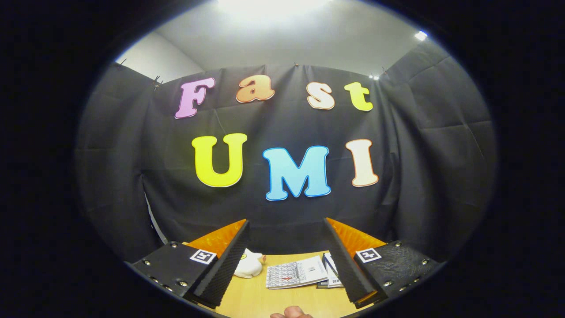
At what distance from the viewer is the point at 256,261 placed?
1.513ft

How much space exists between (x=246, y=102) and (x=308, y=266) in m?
0.954

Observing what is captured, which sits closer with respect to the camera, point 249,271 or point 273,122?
point 249,271

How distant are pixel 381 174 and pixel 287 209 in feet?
1.938

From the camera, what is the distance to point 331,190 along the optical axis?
0.716 metres

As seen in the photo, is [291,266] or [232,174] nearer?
[291,266]

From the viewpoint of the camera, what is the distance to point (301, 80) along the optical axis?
2.446 ft

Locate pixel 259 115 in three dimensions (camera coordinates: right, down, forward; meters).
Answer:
(-0.144, -0.302, 0.718)

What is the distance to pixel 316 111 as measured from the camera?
0.737m

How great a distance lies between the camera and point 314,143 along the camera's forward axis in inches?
28.57

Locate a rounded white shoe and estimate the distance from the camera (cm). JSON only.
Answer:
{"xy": [249, 263], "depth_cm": 42.5}

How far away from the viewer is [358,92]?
2.508ft

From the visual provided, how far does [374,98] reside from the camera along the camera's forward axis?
76.6 cm

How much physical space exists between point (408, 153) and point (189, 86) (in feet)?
4.854

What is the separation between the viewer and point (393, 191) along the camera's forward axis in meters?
0.688

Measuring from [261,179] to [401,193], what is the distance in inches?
30.97

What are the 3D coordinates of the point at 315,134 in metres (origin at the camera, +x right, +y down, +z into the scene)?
(0.148, -0.178, 0.728)

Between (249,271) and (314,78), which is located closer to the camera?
(249,271)

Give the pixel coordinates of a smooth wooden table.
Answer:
(247,300)
